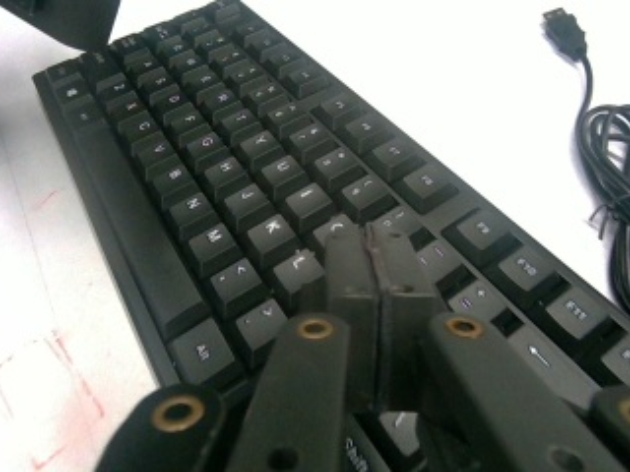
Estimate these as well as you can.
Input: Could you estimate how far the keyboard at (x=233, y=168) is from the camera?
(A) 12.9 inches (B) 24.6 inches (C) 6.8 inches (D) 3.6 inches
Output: (C)
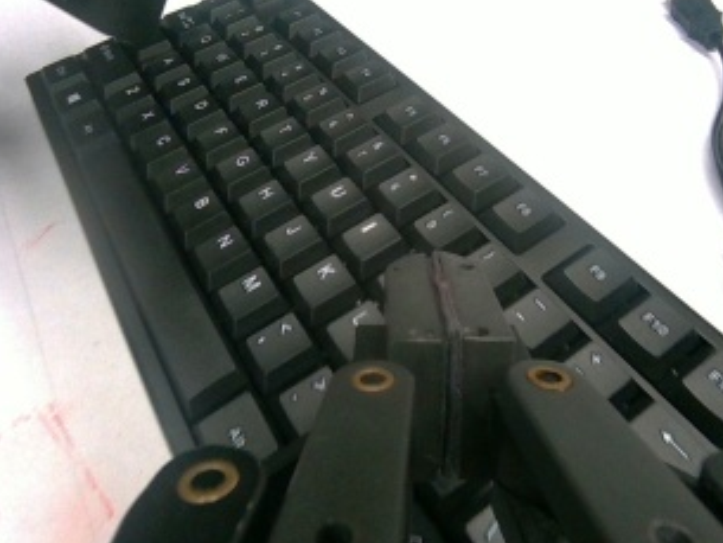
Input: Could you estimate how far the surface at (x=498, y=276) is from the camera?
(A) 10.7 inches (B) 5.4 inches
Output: (B)
